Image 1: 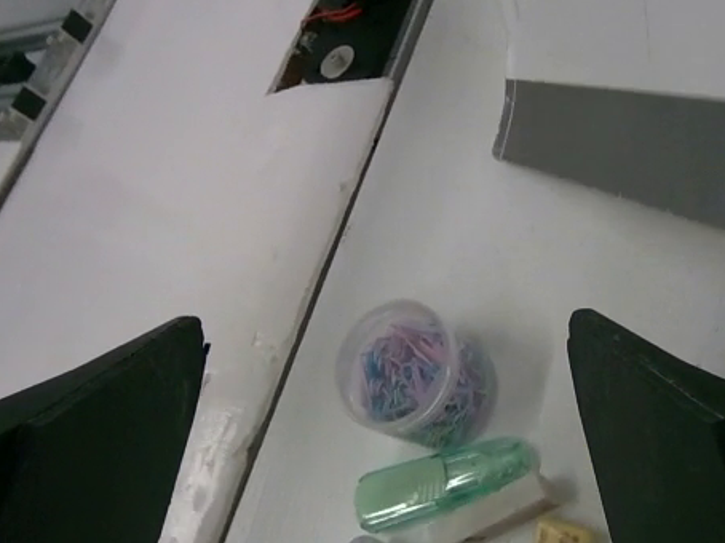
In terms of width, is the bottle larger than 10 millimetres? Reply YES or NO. YES
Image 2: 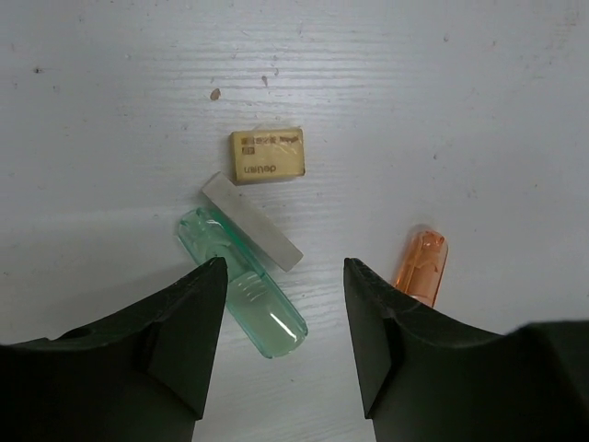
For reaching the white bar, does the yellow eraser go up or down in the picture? down
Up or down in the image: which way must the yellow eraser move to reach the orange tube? down
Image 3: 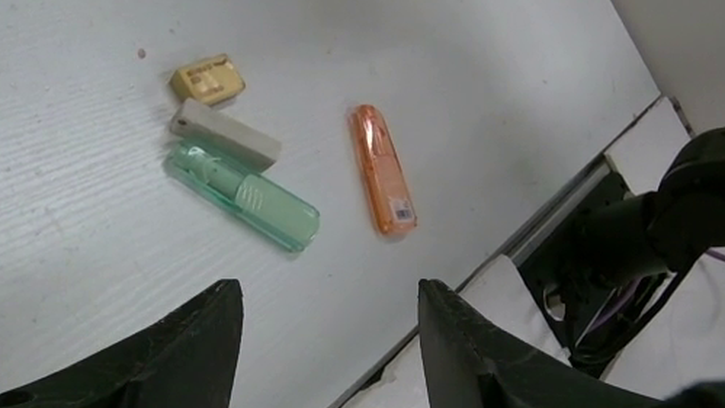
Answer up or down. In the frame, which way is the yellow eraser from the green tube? up
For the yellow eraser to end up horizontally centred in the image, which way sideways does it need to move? right
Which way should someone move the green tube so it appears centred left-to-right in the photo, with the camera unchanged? right
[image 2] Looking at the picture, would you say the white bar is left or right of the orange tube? left
